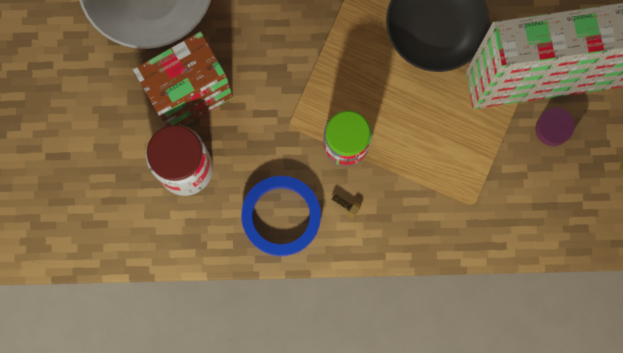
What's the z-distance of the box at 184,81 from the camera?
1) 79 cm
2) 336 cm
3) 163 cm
3) 163 cm
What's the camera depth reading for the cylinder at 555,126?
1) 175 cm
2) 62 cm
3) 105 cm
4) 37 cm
1) 175 cm
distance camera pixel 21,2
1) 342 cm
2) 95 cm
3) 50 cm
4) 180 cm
4) 180 cm
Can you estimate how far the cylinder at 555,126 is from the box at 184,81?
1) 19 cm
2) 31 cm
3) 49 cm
3) 49 cm
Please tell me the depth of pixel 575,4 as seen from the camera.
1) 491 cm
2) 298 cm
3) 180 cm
3) 180 cm
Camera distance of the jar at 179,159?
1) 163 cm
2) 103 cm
1) 163 cm
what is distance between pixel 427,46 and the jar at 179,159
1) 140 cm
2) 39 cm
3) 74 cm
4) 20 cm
2) 39 cm
